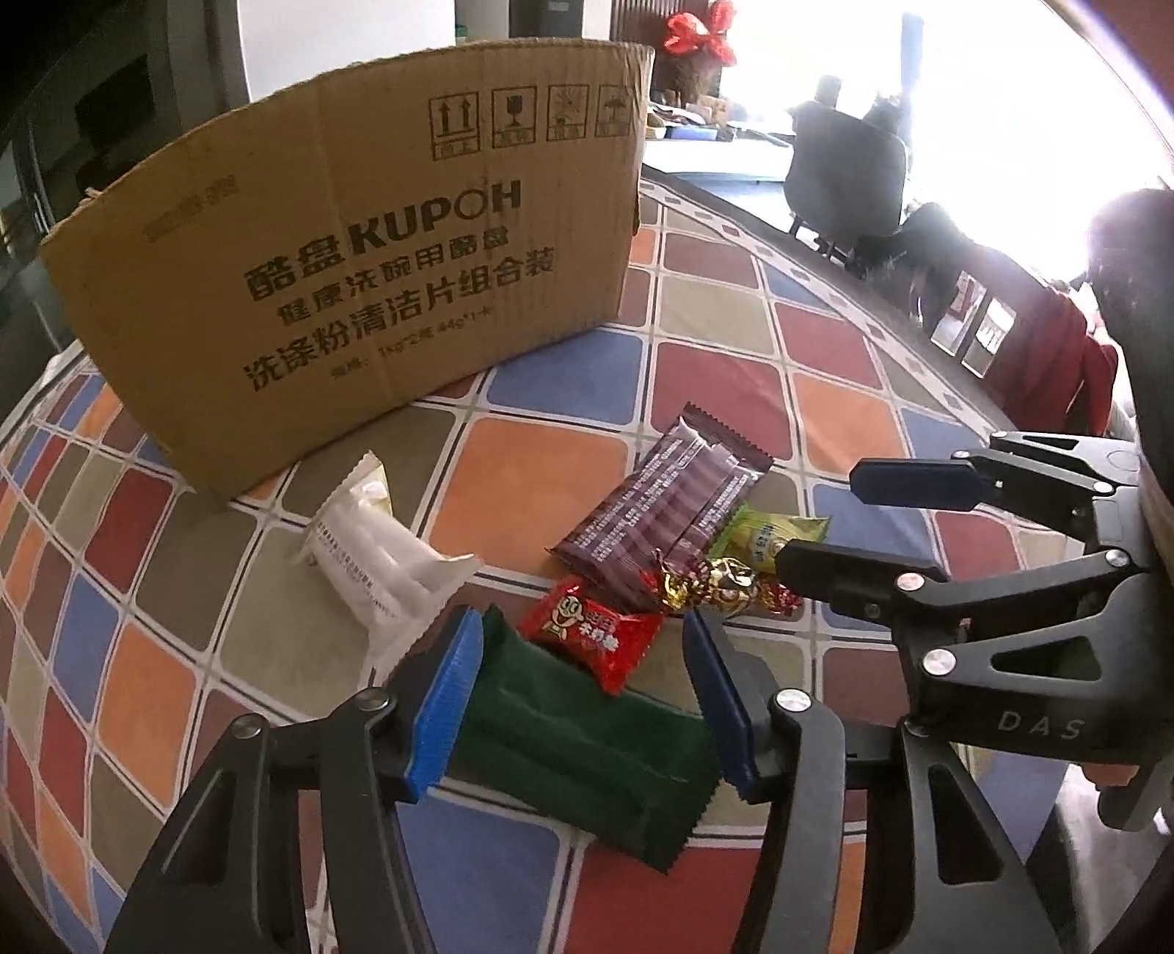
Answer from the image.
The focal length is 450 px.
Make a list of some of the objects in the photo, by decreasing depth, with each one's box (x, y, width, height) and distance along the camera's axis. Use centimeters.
black office chair: [784, 101, 123, 157]; 86.4 cm
purple snack packet: [552, 404, 221, 208]; 16.5 cm
gold wrapped candy: [648, 554, 153, 61]; 13.6 cm
red candy: [518, 576, 145, 119]; 12.5 cm
white snack packet: [297, 452, 184, 230]; 12.4 cm
dark green snack packet: [449, 606, 271, 267]; 11.4 cm

